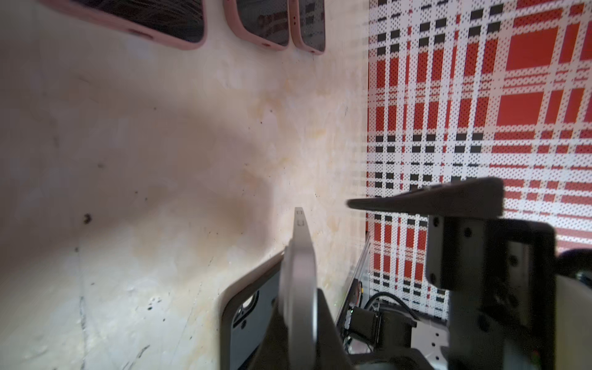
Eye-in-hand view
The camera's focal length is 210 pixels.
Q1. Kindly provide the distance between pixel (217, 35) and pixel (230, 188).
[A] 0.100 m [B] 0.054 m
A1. [A]

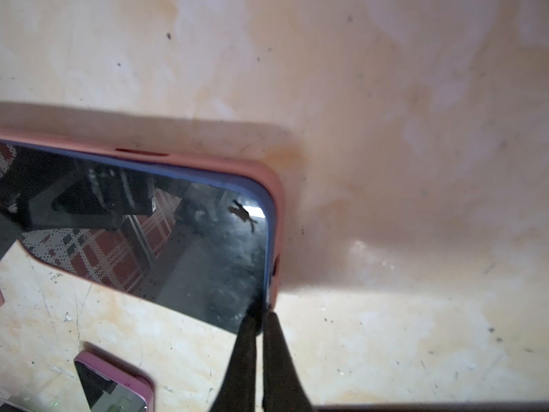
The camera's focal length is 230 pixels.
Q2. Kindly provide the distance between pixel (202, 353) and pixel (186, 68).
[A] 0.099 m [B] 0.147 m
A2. [B]

